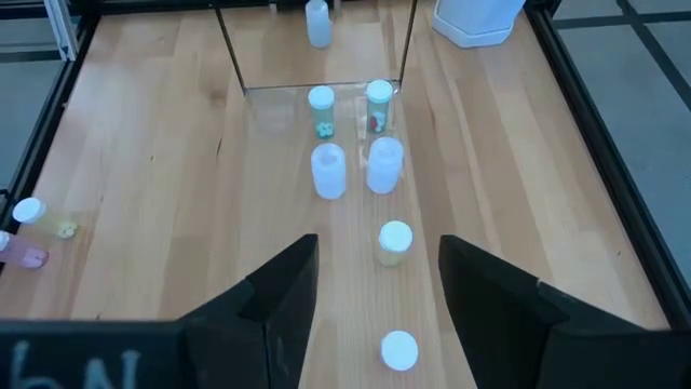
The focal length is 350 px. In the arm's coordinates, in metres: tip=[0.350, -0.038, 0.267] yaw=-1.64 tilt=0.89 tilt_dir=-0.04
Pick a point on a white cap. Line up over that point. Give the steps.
White cap: pixel (400, 345)
Where the gripper would land: (364, 343)
Offset right in the image ≈ 0.025 m
Offset up in the image ≈ -0.008 m
Image right, in the arm's axes = (cos(yaw), sin(yaw)) = (cos(-1.64), sin(-1.64)) = (-0.069, -0.998)
Image up, in the arm's axes = (-sin(yaw), cos(yaw)) = (0.998, -0.069)
Move = offset right · image right + offset up · image up = 0.025 · (-0.069, -0.998) + (-0.008) · (0.998, -0.069) = (-0.010, -0.024) m
New position = tip + move = (0.350, -0.038) + (-0.010, -0.024) = (0.340, -0.062) m
Length of the move = √((-0.010)² + (-0.024)²) = 0.026 m
Already lined up (within 0.02 m)? 0.026 ≥ 0.02, so no
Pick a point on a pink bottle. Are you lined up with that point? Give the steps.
Pink bottle: pixel (19, 253)
Where the gripper would land: (364, 343)
Offset right in the image ≈ -0.362 m
Offset up in the image ≈ 0.086 m
Image right, in the arm's axes = (cos(yaw), sin(yaw)) = (cos(-1.64), sin(-1.64)) = (-0.069, -0.998)
Image up, in the arm's axes = (-sin(yaw), cos(yaw)) = (0.998, -0.069)
Move = offset right · image right + offset up · image up = -0.362 · (-0.069, -0.998) + 0.086 · (0.998, -0.069) = (0.111, 0.355) m
New position = tip + move = (0.350, -0.038) + (0.111, 0.355) = (0.461, 0.317) m
Length of the move = √(0.111² + 0.355²) = 0.372 m
Lined up (within 0.02 m)? 0.372 ≥ 0.02, so no
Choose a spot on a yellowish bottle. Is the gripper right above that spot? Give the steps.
Yellowish bottle: pixel (32, 214)
Where the gripper would land: (364, 343)
Offset right in the image ≈ -0.338 m
Offset up in the image ≈ 0.117 m
Image right, in the arm's axes = (cos(yaw), sin(yaw)) = (cos(-1.64), sin(-1.64)) = (-0.069, -0.998)
Image up, in the arm's axes = (-sin(yaw), cos(yaw)) = (0.998, -0.069)
Move = offset right · image right + offset up · image up = -0.338 · (-0.069, -0.998) + 0.117 · (0.998, -0.069) = (0.140, 0.329) m
New position = tip + move = (0.350, -0.038) + (0.140, 0.329) = (0.490, 0.291) m
Length of the move = √(0.140² + 0.329²) = 0.358 m
Lined up (within 0.02 m)? 0.358 ≥ 0.02, so no
